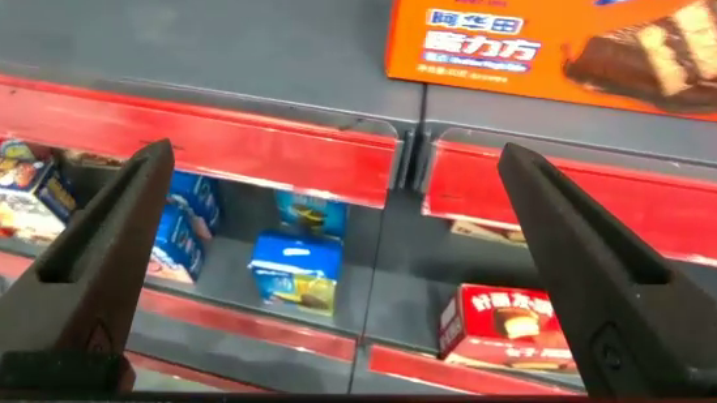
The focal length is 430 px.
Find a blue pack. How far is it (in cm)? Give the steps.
Position in the image: (294, 261)
Edges: (250, 264), (337, 278)
Apparent span = sqrt((337 - 250)**2 + (278 - 264)**2) = 88 px
True span ~ 9.9 cm
Depth = focal length * true span / apparent span = 430 * 9.9 / 88 = 48.4 cm
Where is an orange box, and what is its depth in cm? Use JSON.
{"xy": [570, 17], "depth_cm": 17.4}
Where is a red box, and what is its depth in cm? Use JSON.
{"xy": [500, 330], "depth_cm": 44.4}
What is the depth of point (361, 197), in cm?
23.0
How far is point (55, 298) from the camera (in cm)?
7.2
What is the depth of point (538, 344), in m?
0.44
